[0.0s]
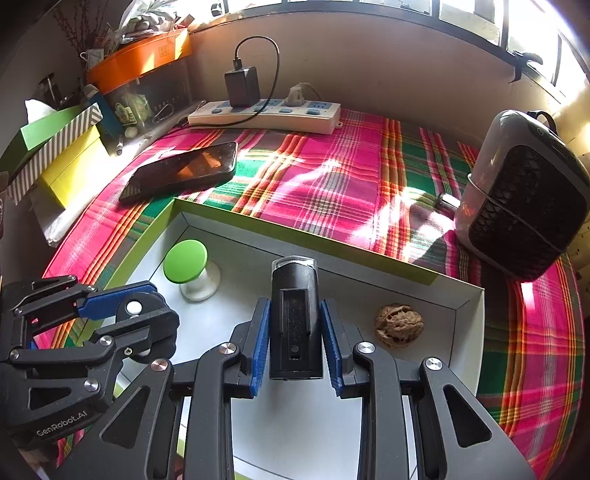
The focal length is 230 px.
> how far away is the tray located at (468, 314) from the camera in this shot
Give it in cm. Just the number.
11.4
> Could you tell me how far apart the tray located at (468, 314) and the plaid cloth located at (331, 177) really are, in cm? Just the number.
17.8
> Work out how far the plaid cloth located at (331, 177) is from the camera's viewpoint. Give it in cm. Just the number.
22.4
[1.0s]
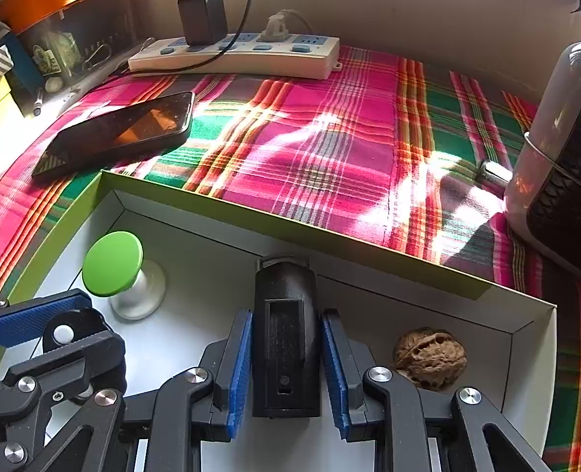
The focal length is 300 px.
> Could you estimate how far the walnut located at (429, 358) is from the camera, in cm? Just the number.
9.4
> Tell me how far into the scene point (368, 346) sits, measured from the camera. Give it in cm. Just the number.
12.3
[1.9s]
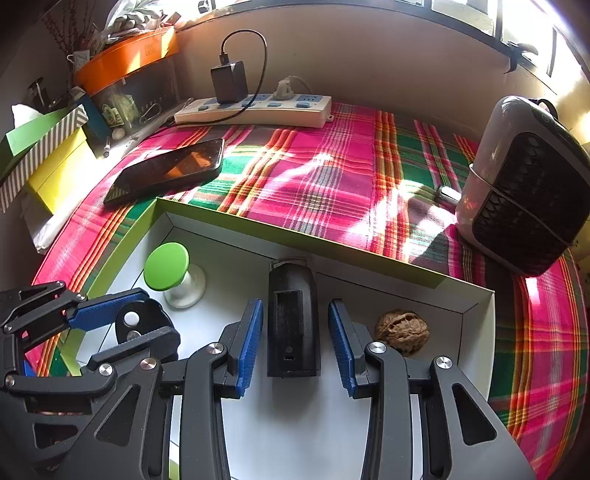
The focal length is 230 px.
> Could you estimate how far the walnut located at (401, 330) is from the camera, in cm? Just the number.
9.7
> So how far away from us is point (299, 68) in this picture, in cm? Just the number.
33.1
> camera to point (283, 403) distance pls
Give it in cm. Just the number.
10.3
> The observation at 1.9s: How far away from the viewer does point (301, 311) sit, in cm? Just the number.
11.1
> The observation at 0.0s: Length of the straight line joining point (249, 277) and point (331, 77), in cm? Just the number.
40.1
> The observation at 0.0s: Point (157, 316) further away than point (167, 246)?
No
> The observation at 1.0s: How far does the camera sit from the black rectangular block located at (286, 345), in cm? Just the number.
10.6
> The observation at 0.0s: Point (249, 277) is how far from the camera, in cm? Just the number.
16.1
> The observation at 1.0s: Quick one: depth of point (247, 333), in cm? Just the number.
10.2
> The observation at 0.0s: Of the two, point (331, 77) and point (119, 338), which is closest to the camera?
point (119, 338)
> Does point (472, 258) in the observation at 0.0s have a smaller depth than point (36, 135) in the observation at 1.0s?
Yes
